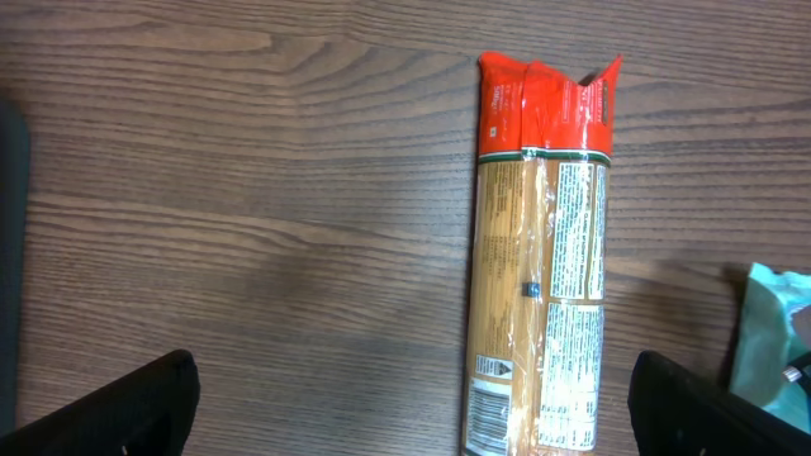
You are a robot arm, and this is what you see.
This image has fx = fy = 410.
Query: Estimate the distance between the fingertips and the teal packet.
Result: 27.2 cm.
